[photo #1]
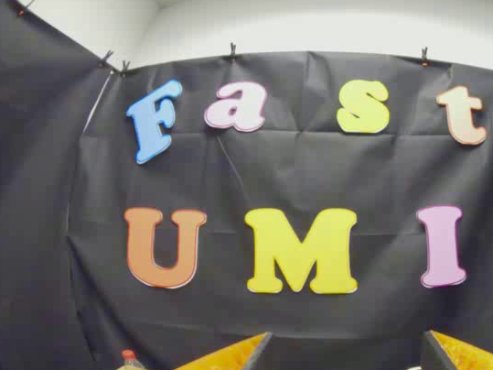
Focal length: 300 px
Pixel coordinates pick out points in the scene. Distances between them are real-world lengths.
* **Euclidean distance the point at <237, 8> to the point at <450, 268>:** 170.8 cm.
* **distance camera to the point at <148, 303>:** 92.8 cm.
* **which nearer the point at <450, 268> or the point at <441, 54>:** The point at <450, 268>.
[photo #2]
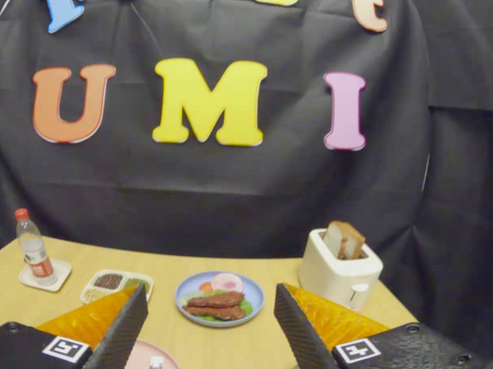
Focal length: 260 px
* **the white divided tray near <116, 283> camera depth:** 51.1 cm.
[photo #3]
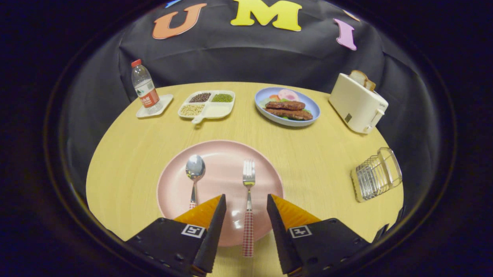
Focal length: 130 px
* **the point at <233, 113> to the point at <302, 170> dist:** 23.6 cm.
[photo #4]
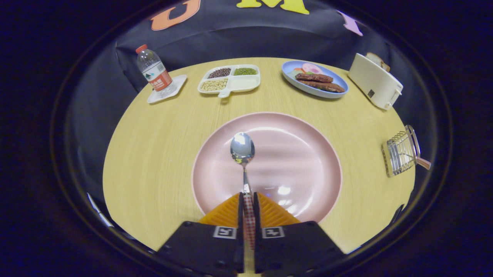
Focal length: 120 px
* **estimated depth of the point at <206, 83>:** 27.2 cm.
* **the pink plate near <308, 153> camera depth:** 17.5 cm.
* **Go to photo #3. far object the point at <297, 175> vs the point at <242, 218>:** The point at <297, 175>.
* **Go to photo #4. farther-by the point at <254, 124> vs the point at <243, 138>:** 2.6 cm.
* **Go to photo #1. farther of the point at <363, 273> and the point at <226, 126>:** The point at <226, 126>.
